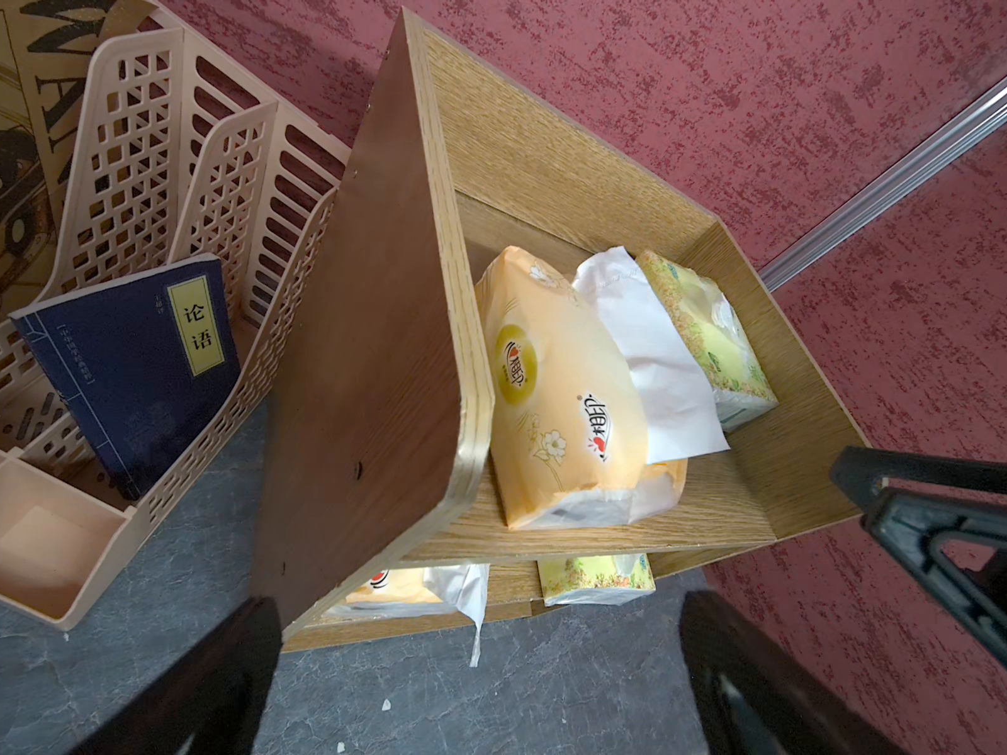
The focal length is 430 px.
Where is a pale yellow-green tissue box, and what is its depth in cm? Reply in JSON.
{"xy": [605, 580], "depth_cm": 33.7}
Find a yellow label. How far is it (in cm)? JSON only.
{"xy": [189, 294], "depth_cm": 35.3}
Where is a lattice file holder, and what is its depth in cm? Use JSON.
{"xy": [202, 168], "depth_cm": 30.9}
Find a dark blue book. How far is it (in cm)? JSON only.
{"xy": [131, 341], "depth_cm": 33.1}
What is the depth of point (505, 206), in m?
0.341
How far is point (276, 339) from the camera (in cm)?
40.9
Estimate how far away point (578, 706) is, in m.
0.509
